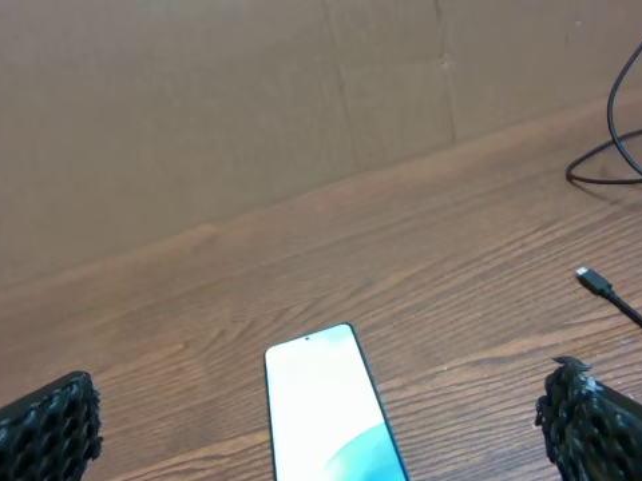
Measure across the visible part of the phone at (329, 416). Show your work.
Physical size ≈ 7.5 cm
Edge pixels: (271, 436), (379, 400)
Apparent size = √((379 - 271)² + (436 - 400)²) = 114 px
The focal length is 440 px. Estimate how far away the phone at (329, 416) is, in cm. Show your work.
Distance from the camera = focal length × physical size / apparent size = 440 × 7.5 / 114 = 28.9 cm
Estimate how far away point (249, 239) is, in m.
0.55
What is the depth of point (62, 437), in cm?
7.7
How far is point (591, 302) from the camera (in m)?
0.32
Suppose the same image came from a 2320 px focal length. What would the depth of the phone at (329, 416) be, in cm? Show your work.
Distance from the camera = focal length × physical size / apparent size = 2320 × 7.5 / 114 = 152.6 cm
